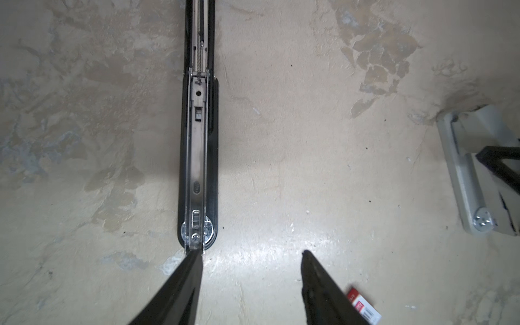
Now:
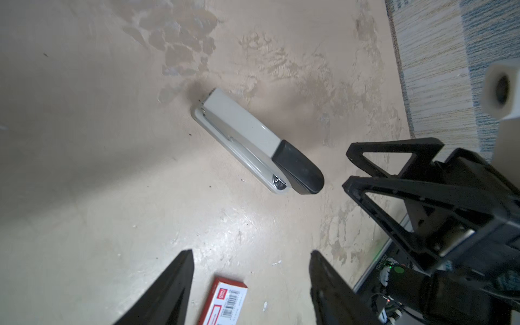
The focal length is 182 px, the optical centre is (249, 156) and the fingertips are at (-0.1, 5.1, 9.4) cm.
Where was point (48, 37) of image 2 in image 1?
[296, 52]
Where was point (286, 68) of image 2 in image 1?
[476, 101]
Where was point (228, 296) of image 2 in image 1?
[363, 311]
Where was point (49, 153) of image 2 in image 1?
[275, 136]
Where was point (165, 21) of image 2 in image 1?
[373, 44]
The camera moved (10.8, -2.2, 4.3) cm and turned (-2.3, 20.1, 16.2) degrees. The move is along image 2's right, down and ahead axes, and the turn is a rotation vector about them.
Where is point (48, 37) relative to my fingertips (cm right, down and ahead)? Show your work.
Match in image 1: (296, 52)
Lens distortion: small
With the camera's turn undone = (296, 52) rotated by (2.3, -20.1, -16.2) degrees = (200, 42)
Parallax in x = 200 - 48 = 152 px
Pixels from centre = 200 - 249 = -49 px
Depth = (focal length * move right - pixels from centre * move ahead) / parallax = (182 * 10.8 - (-49) * 4.3) / 152 = (1965.6 - (-210.7)) / 152 = 2176.3 / 152 = 14.3 cm
Right of the camera ~ -15.9 cm
Down from the camera ~ -8.9 cm
Offset = (right, down, depth) - fingertips = (-15.9, -8.9, 14.3) - (-0.1, 5.1, 9.4) = (-15.8, -14.0, 4.9) cm
Between the fingers? no
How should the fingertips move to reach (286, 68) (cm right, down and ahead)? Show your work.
Match in image 1: (476, 101)
Lens distortion: small
With the camera's turn undone = (476, 101) rotated by (2.3, -20.1, -16.2) degrees = (345, 70)
Parallax in x = 345 - 286 = 59 px
Pixels from centre = 345 - 249 = 96 px
Depth = (focal length * move right - pixels from centre * move ahead) / parallax = (182 * 10.8 - 96 * 4.3) / 59 = (1965.6 - 412.8) / 59 = 1552.8 / 59 = 26.3 cm
Right of the camera ~ 5.4 cm
Down from the camera ~ -12.0 cm
Offset = (right, down, depth) - fingertips = (5.4, -12.0, 26.3) - (-0.1, 5.1, 9.4) = (5.5, -17.1, 16.9) cm
Between the fingers? no
